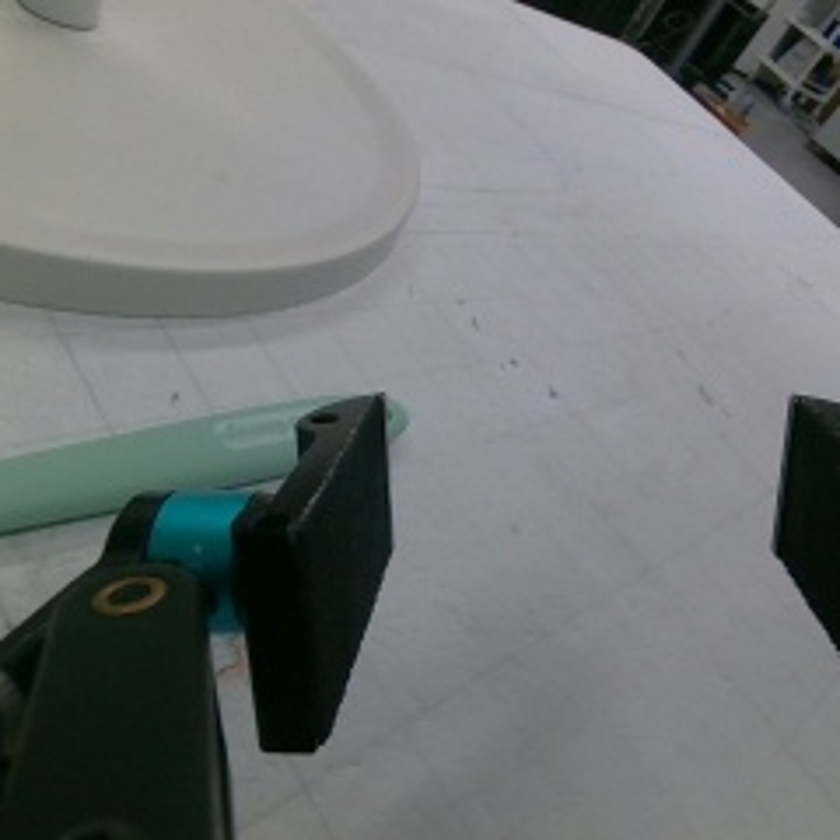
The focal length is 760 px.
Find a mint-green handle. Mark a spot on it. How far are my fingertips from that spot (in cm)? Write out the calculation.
Where the fingertips would meet: pixel (579, 469), depth ≈ 11.4 cm
Mint-green handle: pixel (222, 449), depth ≈ 13.7 cm
Forward = object depth - fingertip depth = 13.7 - 11.4 = 2.3 cm
Right of the fingertips ≈ -6.3 cm
Down from the fingertips ≈ -0.2 cm
Straight-line distance = √(forward² + right² + down²) = √(2.3² + (-6.3)² + (-0.2)²) = 6.7 cm
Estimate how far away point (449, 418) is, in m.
0.186
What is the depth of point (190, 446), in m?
0.134
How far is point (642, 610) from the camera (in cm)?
17.5
